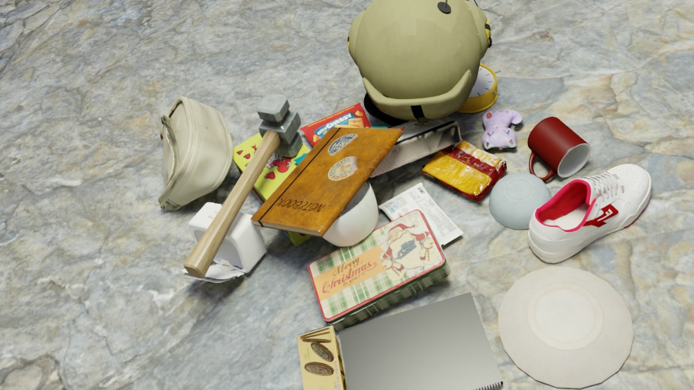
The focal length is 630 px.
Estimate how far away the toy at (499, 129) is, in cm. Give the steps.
Edges: (482, 120), (522, 120)
True size ≈ 7.4 cm
Size in the image = 522 - 482 = 40 px
Distance = focal length · true size / size in the image = 630 · 7.4 / 40 = 116.5 cm
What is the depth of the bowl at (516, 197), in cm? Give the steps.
Edges: (534, 175), (499, 223)
True size ≈ 9.9 cm
Size in the image = √((534 - 499)² + (223 - 175)²) = 59 px
Distance = focal length · true size / size in the image = 630 · 9.9 / 59 = 105.7 cm
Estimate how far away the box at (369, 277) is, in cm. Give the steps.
Edges: (317, 301), (436, 239)
True size ≈ 20.8 cm
Size in the image = √((436 - 317)² + (301 - 239)²) = 134 px
Distance = focal length · true size / size in the image = 630 · 20.8 / 134 = 97.8 cm
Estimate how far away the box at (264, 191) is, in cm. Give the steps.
Edges: (244, 141), (310, 238)
True size ≈ 20.9 cm
Size in the image = √((310 - 244)² + (238 - 141)²) = 117 px
Distance = focal length · true size / size in the image = 630 · 20.9 / 117 = 112.5 cm
